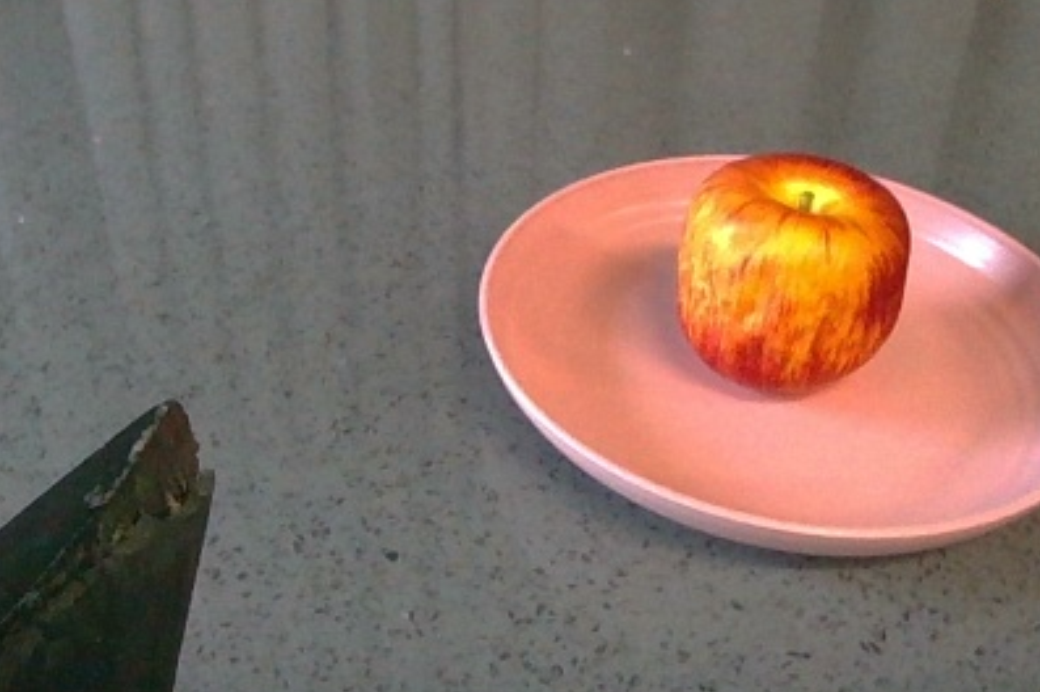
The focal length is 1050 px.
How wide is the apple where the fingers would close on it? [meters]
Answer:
0.065m.
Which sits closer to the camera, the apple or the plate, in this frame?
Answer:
The apple.
